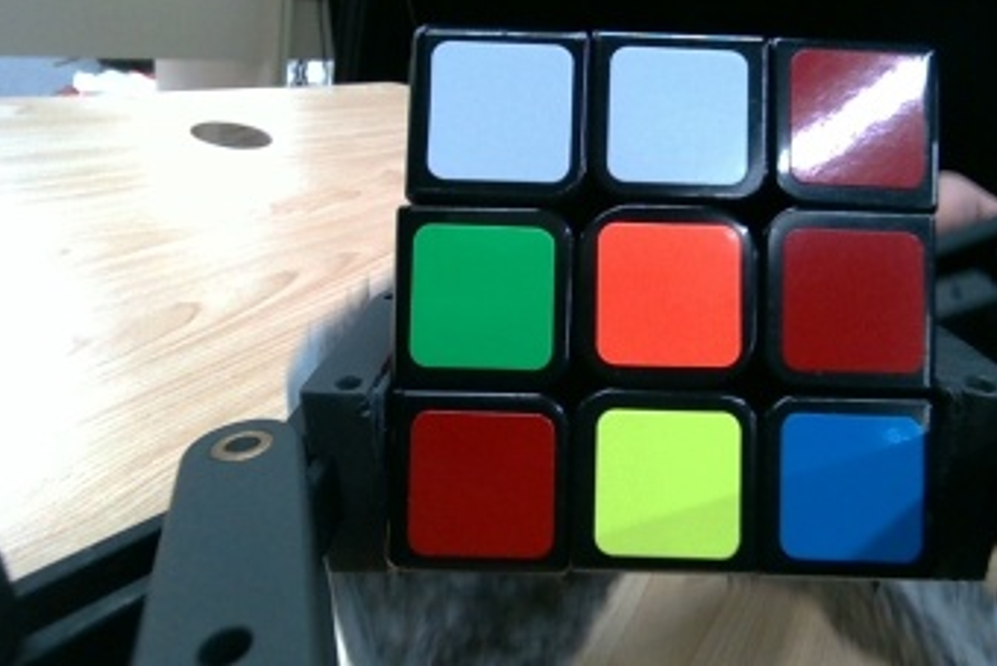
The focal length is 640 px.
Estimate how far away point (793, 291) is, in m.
0.073
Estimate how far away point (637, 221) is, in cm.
7.4
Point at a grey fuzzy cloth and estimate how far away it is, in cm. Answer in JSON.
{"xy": [467, 629], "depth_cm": 17.7}
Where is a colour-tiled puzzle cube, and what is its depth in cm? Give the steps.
Pixel: (664, 409)
Endpoints: (396, 297), (929, 305)
Size in pixels = √((929 - 396)² + (305 - 297)²) = 533 px
Actual size ≈ 6.2 cm
Depth = focal length · actual size / size in pixels = 640 · 6.2 / 533 = 7.4 cm
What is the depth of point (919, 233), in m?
0.073
